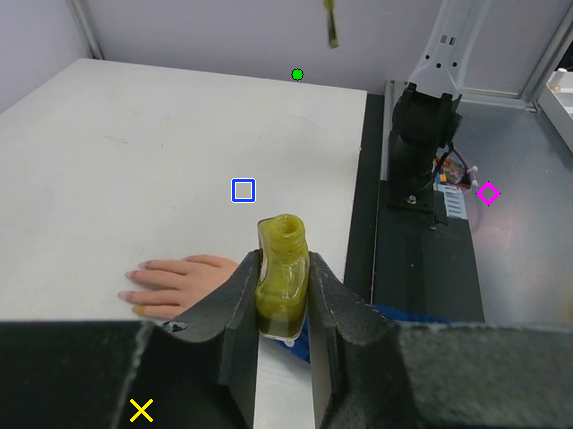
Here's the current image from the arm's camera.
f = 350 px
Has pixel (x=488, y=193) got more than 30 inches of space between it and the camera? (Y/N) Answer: N
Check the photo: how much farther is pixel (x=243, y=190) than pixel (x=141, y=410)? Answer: 19.9 inches
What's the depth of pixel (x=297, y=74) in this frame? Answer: 31.8 inches
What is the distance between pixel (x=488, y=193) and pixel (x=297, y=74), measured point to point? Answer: 19.3 inches
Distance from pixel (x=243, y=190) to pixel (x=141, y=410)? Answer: 20.2 inches
